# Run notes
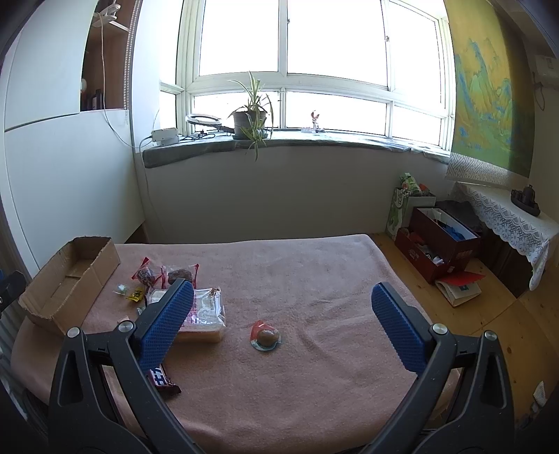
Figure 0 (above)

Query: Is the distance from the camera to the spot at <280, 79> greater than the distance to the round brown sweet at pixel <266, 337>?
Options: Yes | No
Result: Yes
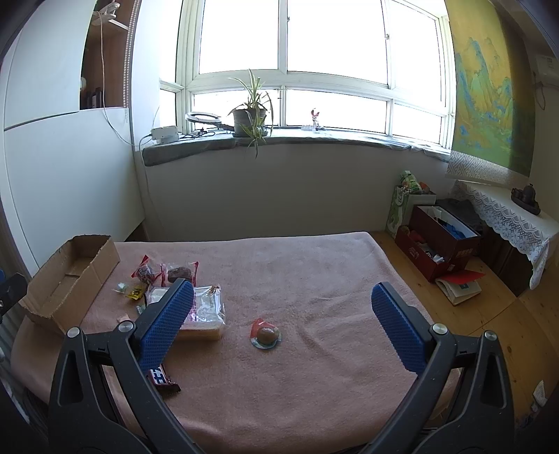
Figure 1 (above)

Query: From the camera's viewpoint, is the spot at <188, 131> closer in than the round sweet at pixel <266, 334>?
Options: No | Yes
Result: No
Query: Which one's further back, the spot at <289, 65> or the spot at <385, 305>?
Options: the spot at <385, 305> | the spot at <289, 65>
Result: the spot at <289, 65>
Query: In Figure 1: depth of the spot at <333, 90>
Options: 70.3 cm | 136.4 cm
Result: 136.4 cm
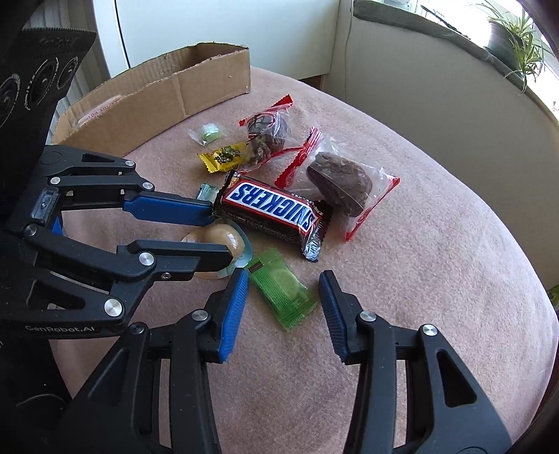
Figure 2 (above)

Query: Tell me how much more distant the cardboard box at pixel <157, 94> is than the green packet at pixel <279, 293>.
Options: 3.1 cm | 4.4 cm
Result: 4.4 cm
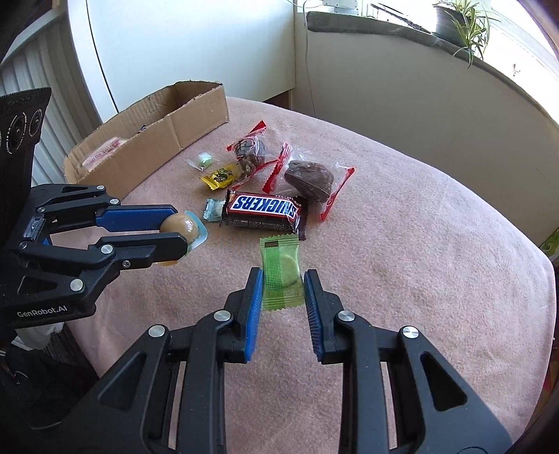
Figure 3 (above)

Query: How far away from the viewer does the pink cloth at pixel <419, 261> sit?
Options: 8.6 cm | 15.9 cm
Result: 15.9 cm
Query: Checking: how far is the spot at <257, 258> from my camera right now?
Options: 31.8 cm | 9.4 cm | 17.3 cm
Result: 17.3 cm
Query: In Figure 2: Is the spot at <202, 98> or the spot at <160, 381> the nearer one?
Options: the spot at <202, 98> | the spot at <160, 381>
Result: the spot at <160, 381>
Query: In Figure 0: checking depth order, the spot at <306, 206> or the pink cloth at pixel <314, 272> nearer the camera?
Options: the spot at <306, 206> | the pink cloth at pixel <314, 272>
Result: the pink cloth at pixel <314, 272>
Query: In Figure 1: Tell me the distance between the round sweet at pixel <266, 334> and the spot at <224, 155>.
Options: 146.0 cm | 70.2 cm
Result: 70.2 cm
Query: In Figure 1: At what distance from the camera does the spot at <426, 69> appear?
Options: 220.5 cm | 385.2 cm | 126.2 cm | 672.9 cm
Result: 126.2 cm
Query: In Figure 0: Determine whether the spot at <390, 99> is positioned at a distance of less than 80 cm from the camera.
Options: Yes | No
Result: No
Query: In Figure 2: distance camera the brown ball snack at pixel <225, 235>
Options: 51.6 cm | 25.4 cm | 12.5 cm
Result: 12.5 cm
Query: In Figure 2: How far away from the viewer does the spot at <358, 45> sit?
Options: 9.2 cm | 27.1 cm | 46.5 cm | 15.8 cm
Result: 46.5 cm
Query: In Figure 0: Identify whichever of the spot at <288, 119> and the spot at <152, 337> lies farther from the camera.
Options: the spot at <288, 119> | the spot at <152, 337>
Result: the spot at <288, 119>
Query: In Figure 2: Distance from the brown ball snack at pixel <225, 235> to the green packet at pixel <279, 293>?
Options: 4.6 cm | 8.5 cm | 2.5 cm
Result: 4.6 cm
